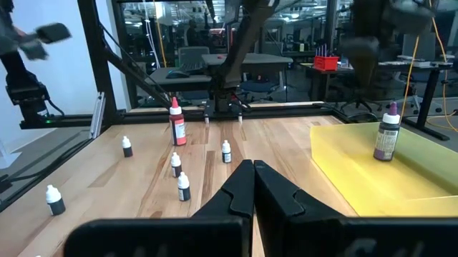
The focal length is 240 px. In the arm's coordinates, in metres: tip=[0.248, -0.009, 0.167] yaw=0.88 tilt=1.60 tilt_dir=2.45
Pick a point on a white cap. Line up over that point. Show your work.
White cap: at (53, 195)
Going straight down, the gripper lands: below the picture
Offset right in the picture ≈ -0.271 m
Offset up in the picture ≈ 0.183 m
Picture right, in the arm's axes = (cos(yaw), sin(yaw)) = (cos(0.88), sin(0.88)) = (0.637, 0.771)
Picture up, in the arm's axes = (-sin(yaw), cos(yaw)) = (-0.771, 0.637)
Move = offset right × picture right + offset up × picture up = -0.271 × (0.637, 0.771) + 0.183 × (-0.771, 0.637) = (-0.314, -0.092) m
New position = tip + move = (0.248, -0.009) + (-0.314, -0.092) = (-0.066, -0.101) m
Length of the move = √((-0.314)² + (-0.092)²) = 0.327 m
Lined up to begin with (within 0.02 m)? 0.327 ≥ 0.02, so no
